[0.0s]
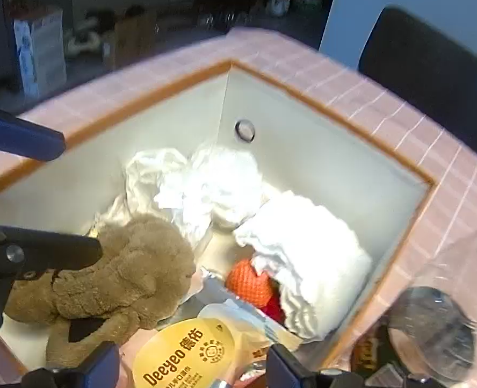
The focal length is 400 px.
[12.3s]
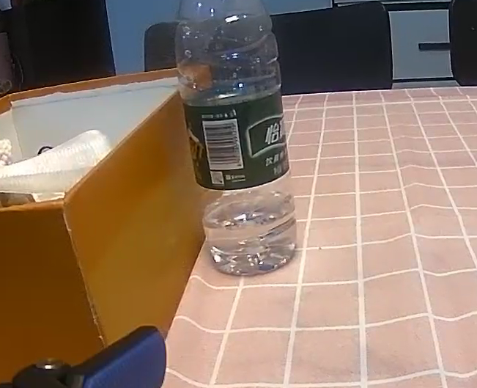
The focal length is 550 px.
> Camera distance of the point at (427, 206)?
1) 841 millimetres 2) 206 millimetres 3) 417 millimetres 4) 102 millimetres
3
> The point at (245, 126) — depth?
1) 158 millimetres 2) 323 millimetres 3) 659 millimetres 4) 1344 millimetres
2
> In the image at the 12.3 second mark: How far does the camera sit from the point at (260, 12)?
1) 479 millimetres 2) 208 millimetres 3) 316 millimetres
3
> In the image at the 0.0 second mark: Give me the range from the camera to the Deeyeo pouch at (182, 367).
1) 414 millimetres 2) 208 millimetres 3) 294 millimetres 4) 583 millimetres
2
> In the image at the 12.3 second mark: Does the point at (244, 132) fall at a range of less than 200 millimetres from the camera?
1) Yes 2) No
2
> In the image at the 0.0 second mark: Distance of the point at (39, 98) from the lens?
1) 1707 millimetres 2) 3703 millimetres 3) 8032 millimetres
1
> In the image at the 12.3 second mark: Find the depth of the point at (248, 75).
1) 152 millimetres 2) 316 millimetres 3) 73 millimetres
2
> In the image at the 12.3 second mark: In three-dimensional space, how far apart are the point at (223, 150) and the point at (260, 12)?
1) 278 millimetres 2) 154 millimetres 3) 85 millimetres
3
